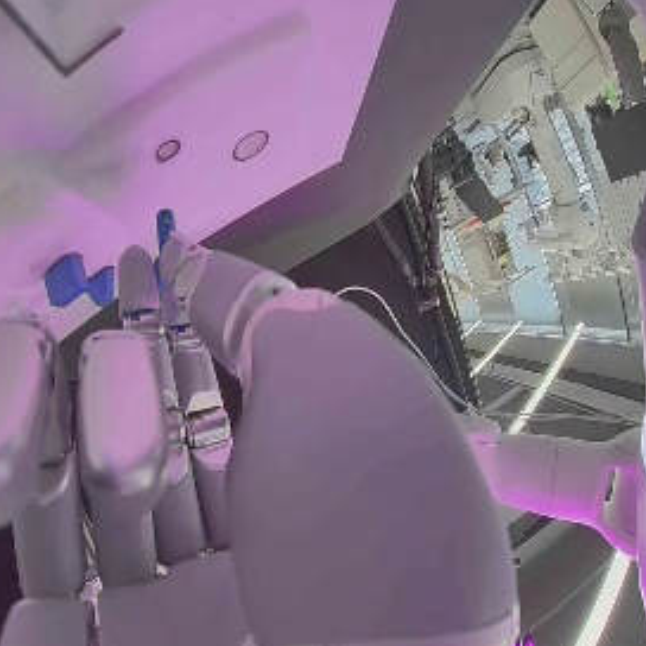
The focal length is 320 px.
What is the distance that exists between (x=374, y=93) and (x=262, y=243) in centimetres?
22.5

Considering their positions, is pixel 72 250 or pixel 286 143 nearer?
pixel 72 250

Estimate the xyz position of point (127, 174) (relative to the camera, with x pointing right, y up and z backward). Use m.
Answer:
(-0.089, 0.058, -0.126)

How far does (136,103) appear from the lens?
96mm

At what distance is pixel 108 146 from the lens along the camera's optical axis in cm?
10.4

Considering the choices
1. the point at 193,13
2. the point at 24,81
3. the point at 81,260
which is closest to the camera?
the point at 24,81

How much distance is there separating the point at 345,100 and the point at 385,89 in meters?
0.038

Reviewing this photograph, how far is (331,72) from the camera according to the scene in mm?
155

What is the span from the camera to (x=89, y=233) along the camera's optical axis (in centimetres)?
14.1

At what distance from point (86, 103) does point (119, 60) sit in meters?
0.018

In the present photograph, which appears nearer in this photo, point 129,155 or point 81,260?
point 129,155

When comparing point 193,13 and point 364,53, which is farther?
point 364,53

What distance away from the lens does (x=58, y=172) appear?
0.095m

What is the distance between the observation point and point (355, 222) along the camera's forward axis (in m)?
0.604

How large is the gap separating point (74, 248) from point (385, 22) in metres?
0.193

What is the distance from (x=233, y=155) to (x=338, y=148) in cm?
11.4

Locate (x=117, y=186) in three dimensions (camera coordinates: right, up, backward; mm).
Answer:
(-96, 55, -128)

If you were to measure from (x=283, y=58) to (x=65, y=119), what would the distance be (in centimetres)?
9.2

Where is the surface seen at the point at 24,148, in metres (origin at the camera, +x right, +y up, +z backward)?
(-0.101, 0.054, -0.075)

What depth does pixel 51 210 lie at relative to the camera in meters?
0.107

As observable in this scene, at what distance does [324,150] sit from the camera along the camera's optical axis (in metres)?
0.243

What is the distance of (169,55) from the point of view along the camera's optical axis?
8.8 cm

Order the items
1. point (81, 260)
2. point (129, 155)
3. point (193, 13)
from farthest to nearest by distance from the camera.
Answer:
1. point (81, 260)
2. point (129, 155)
3. point (193, 13)
